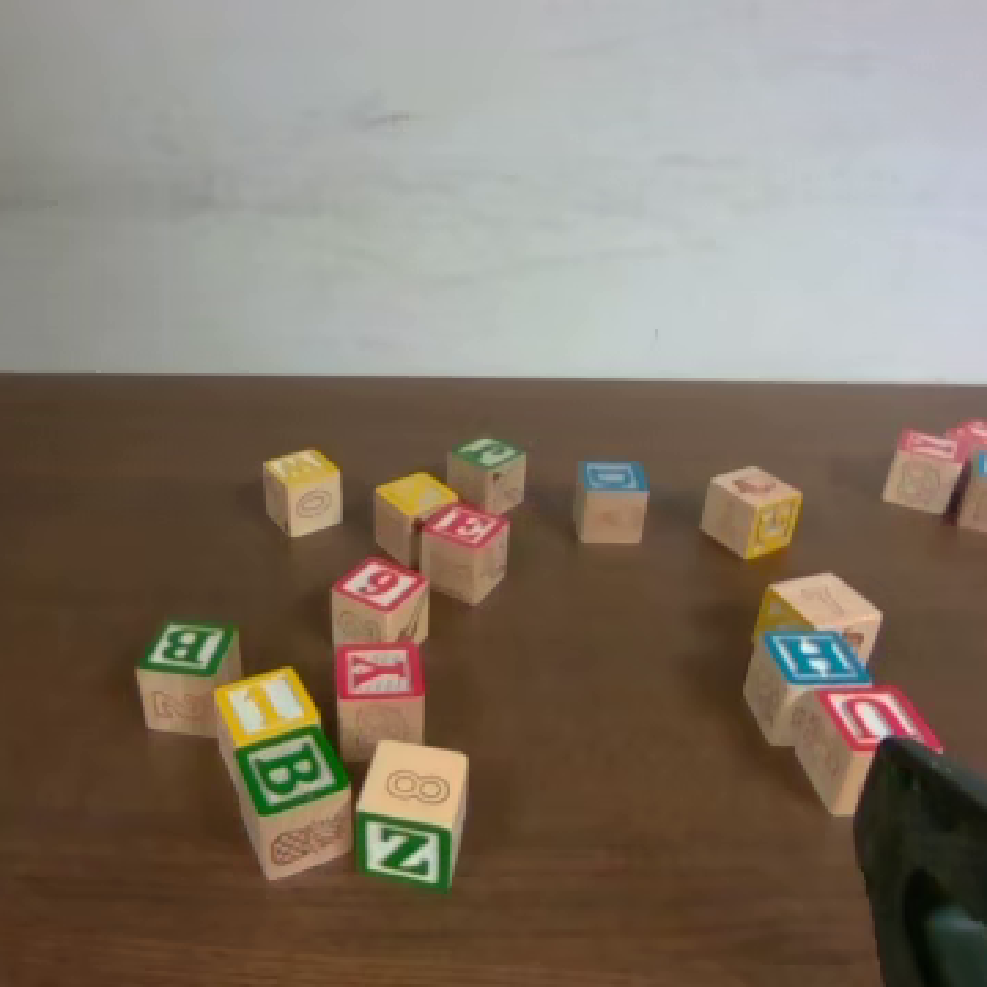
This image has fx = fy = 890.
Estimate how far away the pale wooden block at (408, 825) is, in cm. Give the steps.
Actual span ≈ 4.0 cm
Opposite edges: (398, 879), (424, 747)
Span in the image = √((424 - 398)² + (879 - 747)²) = 135 px
Depth = focal length × actual span / span in the image = 890 × 4.0 / 135 = 26.4 cm
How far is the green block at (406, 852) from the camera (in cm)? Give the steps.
Actual span ≈ 3.0 cm
Opposite edges: (357, 842), (454, 862)
Span in the image = √((454 - 357)² + (862 - 842)²) = 99 px
Depth = focal length × actual span / span in the image = 890 × 3.0 / 99 = 27.0 cm
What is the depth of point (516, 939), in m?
0.261
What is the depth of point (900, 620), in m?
0.386
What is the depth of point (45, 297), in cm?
61.7
